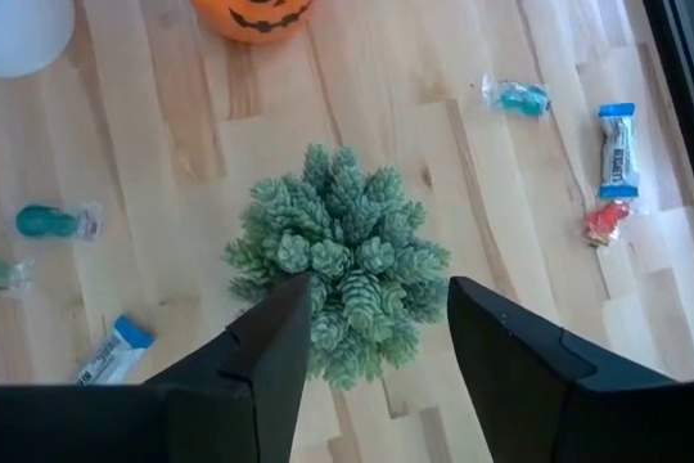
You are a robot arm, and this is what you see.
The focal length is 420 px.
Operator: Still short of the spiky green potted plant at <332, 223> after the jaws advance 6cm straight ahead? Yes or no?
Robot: yes
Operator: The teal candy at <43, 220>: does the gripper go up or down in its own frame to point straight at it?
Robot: In gripper coordinates, pointing straight at the teal candy at <43, 220> requires the gripper to move down.
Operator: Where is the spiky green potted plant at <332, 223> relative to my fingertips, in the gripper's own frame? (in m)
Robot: Move the gripper 0.022m to the left, 0.028m down and 0.137m forward.
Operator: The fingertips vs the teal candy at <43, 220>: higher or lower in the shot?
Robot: In the shot, the fingertips appear lower than the teal candy at <43, 220>.
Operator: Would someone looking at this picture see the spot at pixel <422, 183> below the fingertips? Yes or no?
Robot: No.
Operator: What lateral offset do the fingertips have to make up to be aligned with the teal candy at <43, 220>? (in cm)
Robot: Close to 25.4cm to the left.
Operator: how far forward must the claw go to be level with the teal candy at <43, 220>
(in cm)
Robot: Something like 21.2cm.
